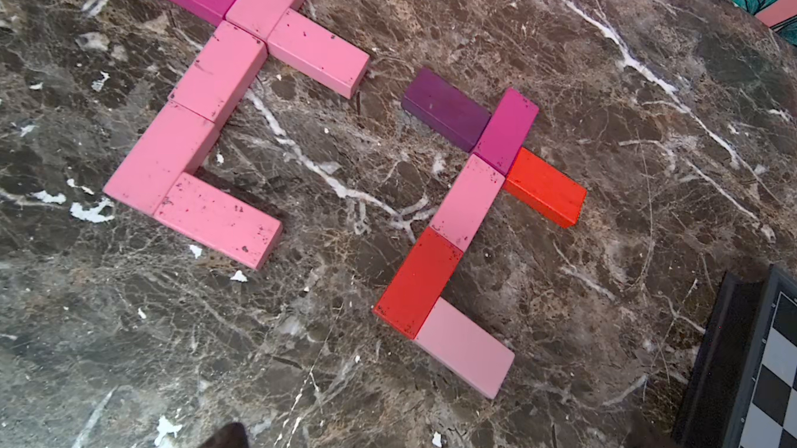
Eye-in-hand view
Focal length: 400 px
Prompt: Determine whether the red foot block near (406, 302) is narrower than 0.6 inches.
1. Yes
2. No
Response: 2

Prompt: Longest side of the pale pink block near (206, 214) — how long?
1. 2.5 inches
2. 1.2 inches
Response: 1

Prompt: So how long's the red foot block near (406, 302)?
1. 1.3 inches
2. 2.3 inches
Response: 2

